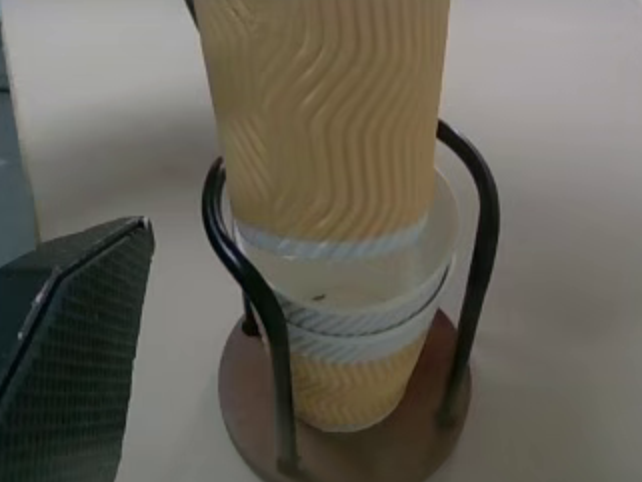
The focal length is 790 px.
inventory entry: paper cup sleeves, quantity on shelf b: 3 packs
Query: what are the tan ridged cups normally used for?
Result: holding drinks
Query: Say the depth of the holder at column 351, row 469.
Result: About 30.9 centimeters
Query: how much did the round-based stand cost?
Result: can't tell from the photo
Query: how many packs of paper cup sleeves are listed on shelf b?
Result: the entry lists 3 packs.
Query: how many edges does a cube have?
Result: a cube has 12 edges.
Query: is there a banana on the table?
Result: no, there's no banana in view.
